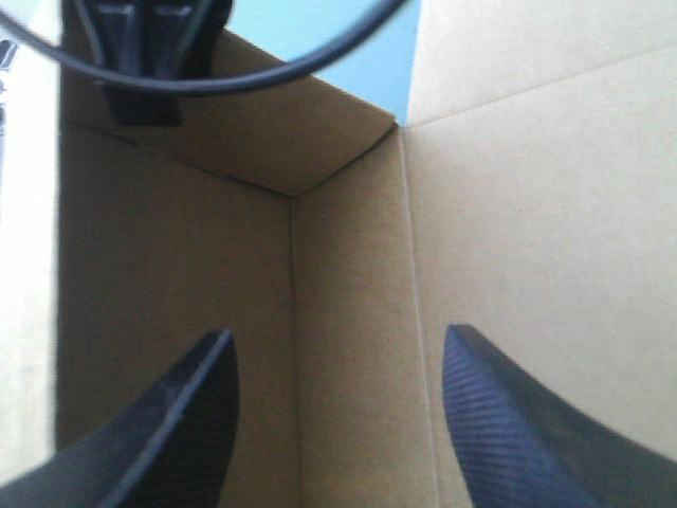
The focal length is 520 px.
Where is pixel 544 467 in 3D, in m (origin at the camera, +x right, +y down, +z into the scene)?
(0.027, 0.031, 0.067)

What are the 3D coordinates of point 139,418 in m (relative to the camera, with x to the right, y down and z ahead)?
(-0.030, 0.030, 0.082)

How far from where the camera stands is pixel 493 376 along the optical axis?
91 mm

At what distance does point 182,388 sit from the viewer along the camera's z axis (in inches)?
3.57

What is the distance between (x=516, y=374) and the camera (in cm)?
9.2

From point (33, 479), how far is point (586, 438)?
73 millimetres

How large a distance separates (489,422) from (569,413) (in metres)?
0.014

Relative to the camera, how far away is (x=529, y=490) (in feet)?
0.235

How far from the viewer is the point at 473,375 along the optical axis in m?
0.096

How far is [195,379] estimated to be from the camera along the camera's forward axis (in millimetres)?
94

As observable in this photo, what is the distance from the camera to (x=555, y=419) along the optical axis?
0.078m

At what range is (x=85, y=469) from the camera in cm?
6.9

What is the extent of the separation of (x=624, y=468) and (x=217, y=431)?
0.231 feet

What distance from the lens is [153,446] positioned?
7.4 cm

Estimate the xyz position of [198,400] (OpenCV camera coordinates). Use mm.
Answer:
(-24, 30, 92)
